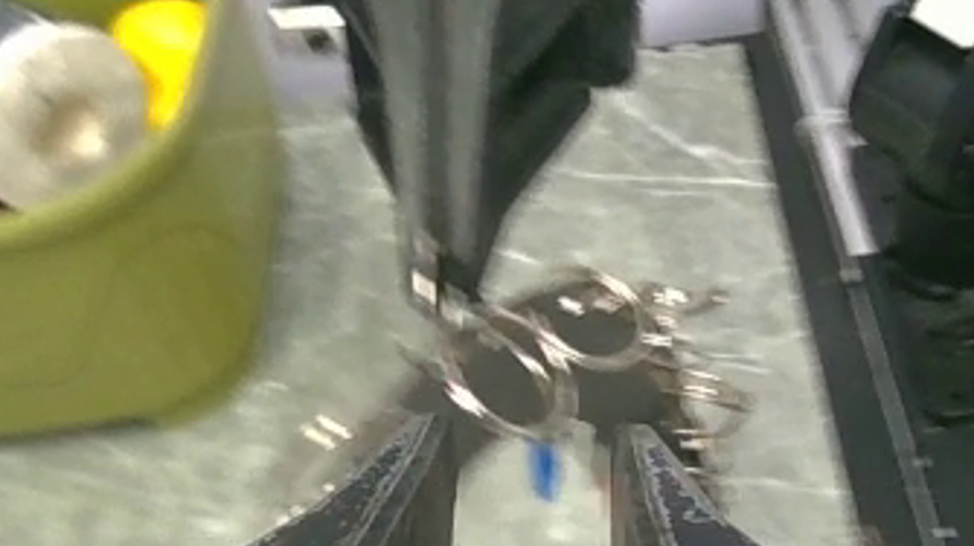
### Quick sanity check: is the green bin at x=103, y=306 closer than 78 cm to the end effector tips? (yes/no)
Yes

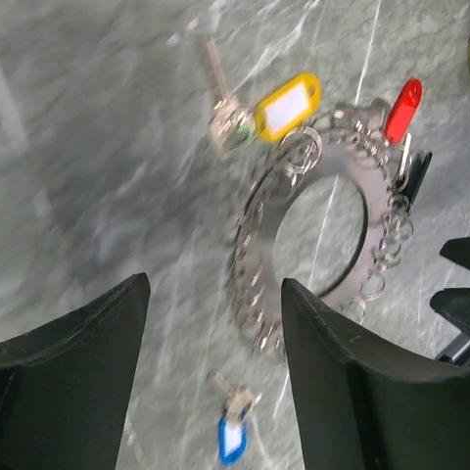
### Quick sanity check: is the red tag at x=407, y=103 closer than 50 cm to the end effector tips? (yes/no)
Yes

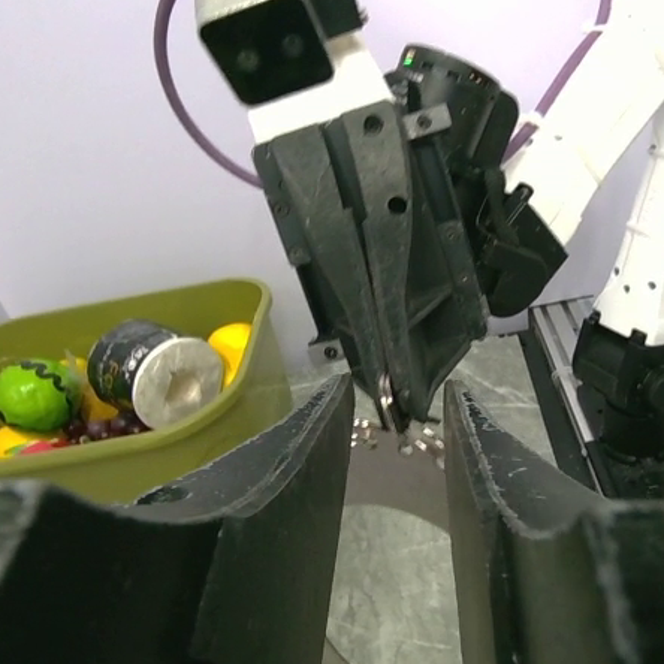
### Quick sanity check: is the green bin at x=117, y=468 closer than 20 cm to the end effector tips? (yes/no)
No

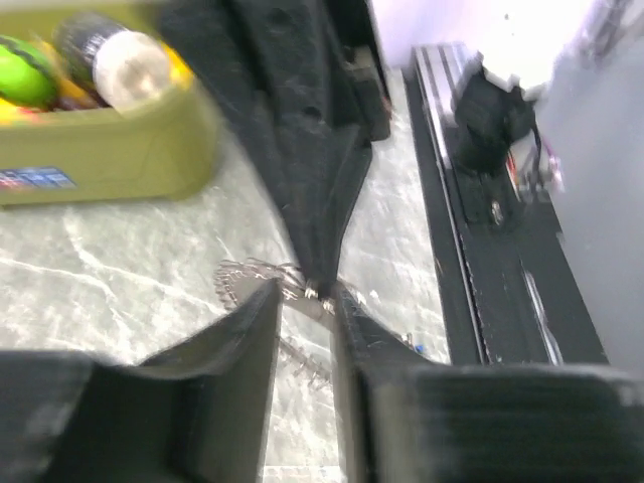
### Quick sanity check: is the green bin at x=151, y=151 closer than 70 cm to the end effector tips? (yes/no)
Yes

